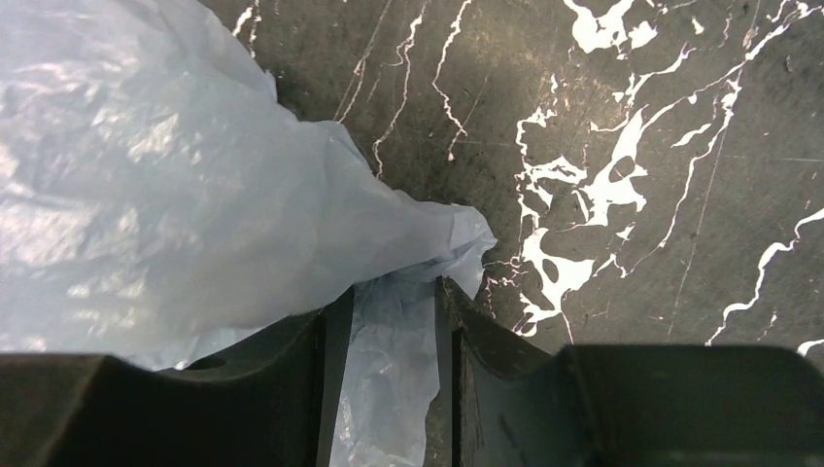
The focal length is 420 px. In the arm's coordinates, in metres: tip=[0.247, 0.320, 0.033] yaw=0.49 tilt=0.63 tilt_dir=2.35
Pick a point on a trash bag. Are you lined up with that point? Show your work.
Trash bag: at (201, 214)
Spot straight below the gripper: (395, 279)
Gap right in the picture ≈ -0.040 m
Gap up in the picture ≈ 0.034 m
Picture right, in the arm's axes = (cos(yaw), sin(yaw)) = (cos(0.49), sin(0.49)) = (0.882, 0.471)
Picture up, in the arm's axes = (-sin(yaw), cos(yaw)) = (-0.471, 0.882)
Move = gap right × picture right + gap up × picture up = -0.040 × (0.882, 0.471) + 0.034 × (-0.471, 0.882) = (-0.051, 0.011) m
Target = tip + move = (0.247, 0.320) + (-0.051, 0.011) = (0.196, 0.331) m
Distance to move = √((-0.051)² + 0.011²) = 0.052 m
Lined up (within 0.02 m)? 0.052 ≥ 0.02, so no
